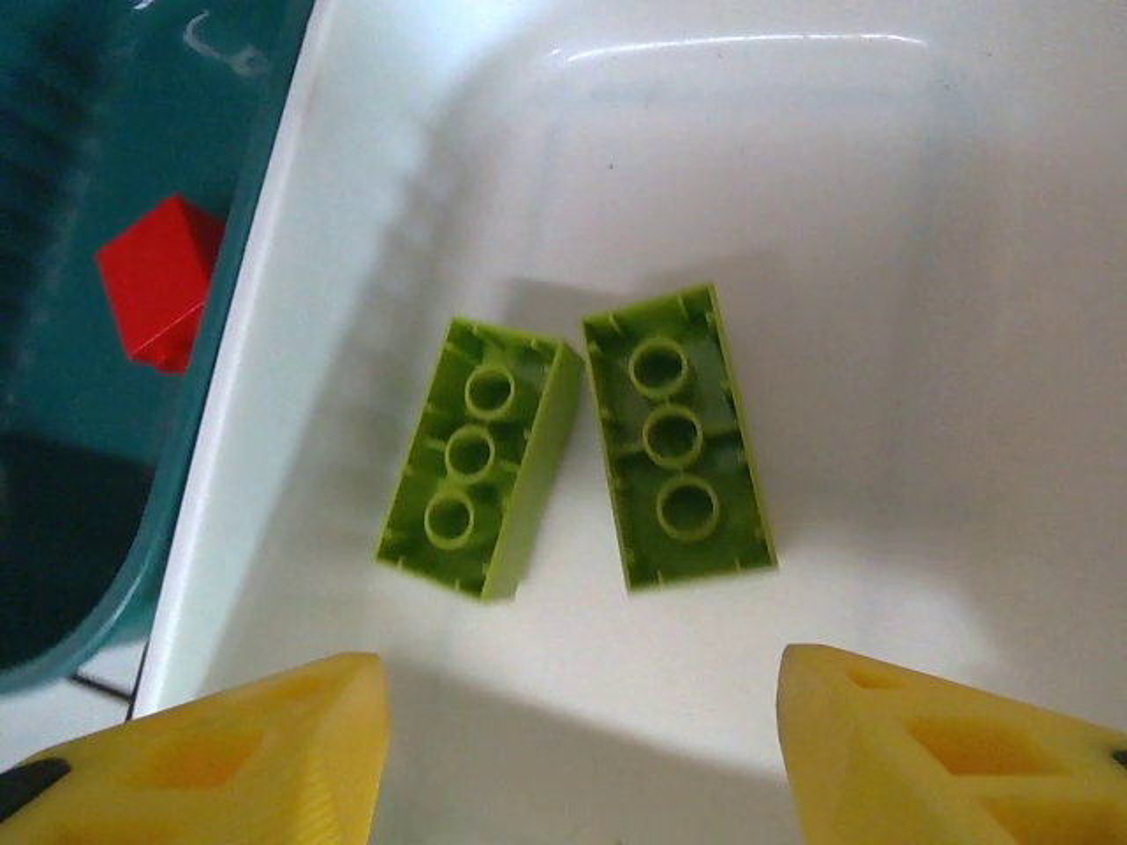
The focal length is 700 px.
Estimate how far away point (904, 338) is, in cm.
16.0
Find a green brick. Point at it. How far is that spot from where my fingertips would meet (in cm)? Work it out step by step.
Where the fingertips would meet: at (578, 686), depth ≈ 9.3 cm
Green brick: at (691, 518), depth ≈ 15.0 cm
Ahead = object depth − fingertip depth = 15.0 − 9.3 = 5.7 cm
Right of the fingertips ≈ 2.5 cm
Down from the fingertips ≈ -1.5 cm
Total distance = √(ahead² + right² + down²) = √(5.7² + 2.5² + (-1.5)²) = 6.4 cm
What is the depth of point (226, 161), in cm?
23.7
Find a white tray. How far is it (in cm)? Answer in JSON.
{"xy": [890, 176], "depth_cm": 16.7}
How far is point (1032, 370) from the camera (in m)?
0.15
